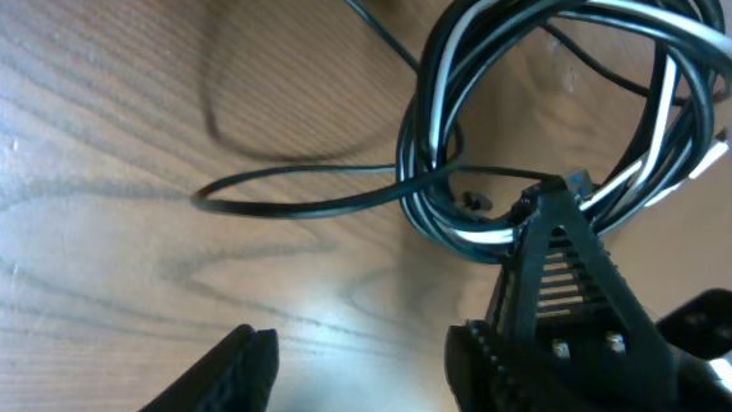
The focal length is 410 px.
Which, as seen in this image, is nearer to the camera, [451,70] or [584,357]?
[451,70]

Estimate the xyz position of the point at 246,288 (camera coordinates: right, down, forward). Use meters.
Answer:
(-0.077, 0.053, 0.266)

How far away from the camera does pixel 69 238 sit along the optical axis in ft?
0.608

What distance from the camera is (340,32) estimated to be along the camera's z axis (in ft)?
0.703

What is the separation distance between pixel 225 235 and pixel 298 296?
0.087 metres

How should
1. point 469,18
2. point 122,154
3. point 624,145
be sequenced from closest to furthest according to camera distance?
point 469,18
point 122,154
point 624,145

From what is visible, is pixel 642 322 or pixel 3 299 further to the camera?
pixel 3 299

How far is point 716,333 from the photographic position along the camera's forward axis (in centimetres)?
17.9

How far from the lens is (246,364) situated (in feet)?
0.252

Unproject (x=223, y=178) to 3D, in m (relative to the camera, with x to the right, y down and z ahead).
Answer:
(-0.075, -0.014, 0.217)

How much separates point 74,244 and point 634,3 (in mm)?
234

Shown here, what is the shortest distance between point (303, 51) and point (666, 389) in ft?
0.687

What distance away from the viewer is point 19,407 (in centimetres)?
21.2

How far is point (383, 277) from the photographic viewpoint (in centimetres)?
35.5

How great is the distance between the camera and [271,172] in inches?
9.17

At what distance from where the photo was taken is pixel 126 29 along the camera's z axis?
15.9 cm

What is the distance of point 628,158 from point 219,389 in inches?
6.58

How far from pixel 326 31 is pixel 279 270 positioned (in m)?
0.153

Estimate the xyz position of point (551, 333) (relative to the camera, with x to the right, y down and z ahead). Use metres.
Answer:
(0.073, 0.050, 0.163)

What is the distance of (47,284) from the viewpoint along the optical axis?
0.190m

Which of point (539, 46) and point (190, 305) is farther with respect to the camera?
point (539, 46)

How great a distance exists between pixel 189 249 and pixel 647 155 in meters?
0.220

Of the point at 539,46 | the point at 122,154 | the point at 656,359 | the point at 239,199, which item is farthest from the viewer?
the point at 539,46
